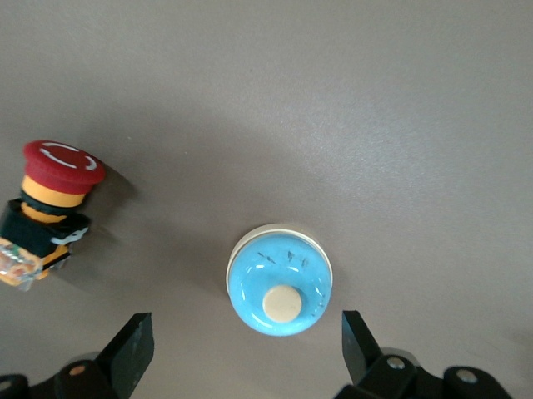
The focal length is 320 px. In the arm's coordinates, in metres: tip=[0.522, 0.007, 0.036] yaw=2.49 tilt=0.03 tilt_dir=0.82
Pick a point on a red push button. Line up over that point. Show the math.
Red push button: pixel (60, 166)
Spot straight below the gripper: (247, 310)
Error right in the image: about -0.091 m
Error up in the image: about 0.078 m
Image right, in the arm's axes = (cos(yaw), sin(yaw)) = (cos(2.49), sin(2.49)) = (-0.795, 0.606)
Image up, in the arm's axes = (-sin(yaw), cos(yaw)) = (-0.606, -0.795)
Move = error right * image right + error up * image up = -0.091 * (-0.795, 0.606) + 0.078 * (-0.606, -0.795) = (0.025, -0.117) m
New position = tip + move = (0.522, 0.007) + (0.025, -0.117) = (0.547, -0.110) m
Length of the move = sqrt(0.025^2 + (-0.117)^2) = 0.120 m
Already lined up (within 0.02 m)? 0.120 >= 0.02, so no
